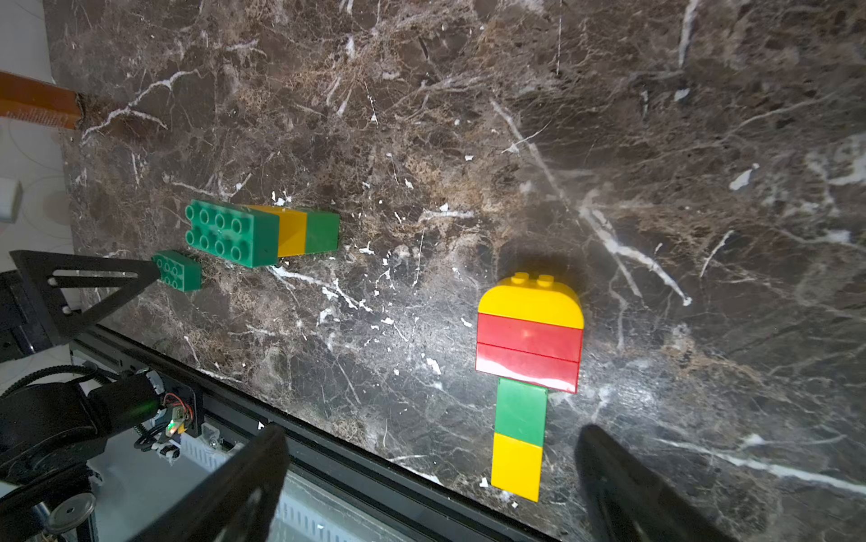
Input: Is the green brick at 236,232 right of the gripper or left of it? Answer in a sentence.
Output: To reach the green brick at 236,232, the hand has to go left.
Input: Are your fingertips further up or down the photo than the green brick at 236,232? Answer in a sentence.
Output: The fingertips are further down in the photo.
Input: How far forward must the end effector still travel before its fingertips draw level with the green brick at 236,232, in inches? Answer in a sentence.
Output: Looking down the gripper's axis, the fingertips are behind the green brick at 236,232 by 4.6 in.
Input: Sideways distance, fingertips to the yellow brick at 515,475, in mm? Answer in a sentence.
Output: To be in line with the yellow brick at 515,475, the fingertips should slide 56 mm right.
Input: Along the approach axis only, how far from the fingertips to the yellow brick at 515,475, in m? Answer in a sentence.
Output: Along where the gripper points, the separation between its tips and the yellow brick at 515,475 is 0.064 m.
